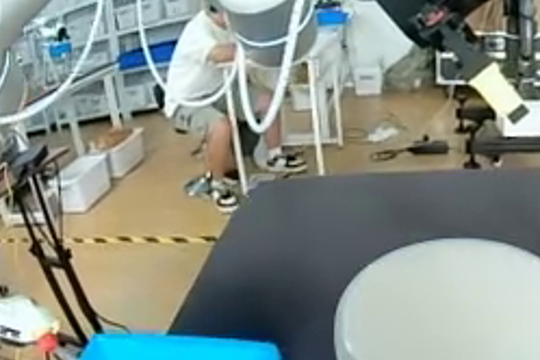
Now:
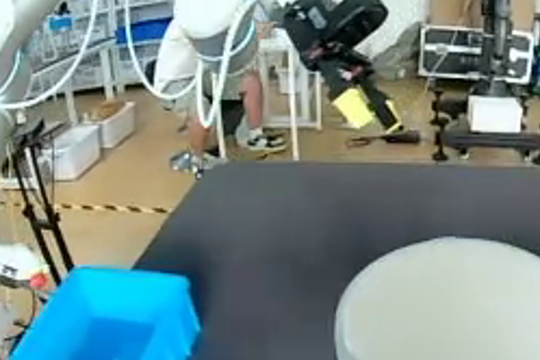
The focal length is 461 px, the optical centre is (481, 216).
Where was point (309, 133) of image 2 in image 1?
[331, 149]
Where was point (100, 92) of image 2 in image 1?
[106, 120]
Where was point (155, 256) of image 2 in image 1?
[201, 304]
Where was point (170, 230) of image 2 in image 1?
[215, 267]
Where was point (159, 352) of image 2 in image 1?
out of view
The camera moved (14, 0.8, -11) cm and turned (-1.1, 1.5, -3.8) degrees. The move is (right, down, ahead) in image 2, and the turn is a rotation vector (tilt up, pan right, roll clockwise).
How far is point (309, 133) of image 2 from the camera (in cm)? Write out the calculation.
Same point in image 1: (331, 149)
Lens distortion: too large to triangulate
Depth by eye ≈ 286.6 cm
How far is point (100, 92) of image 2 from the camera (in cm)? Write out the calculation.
Same point in image 1: (106, 120)
Lens distortion: too large to triangulate
Depth by eye ≈ 329.6 cm
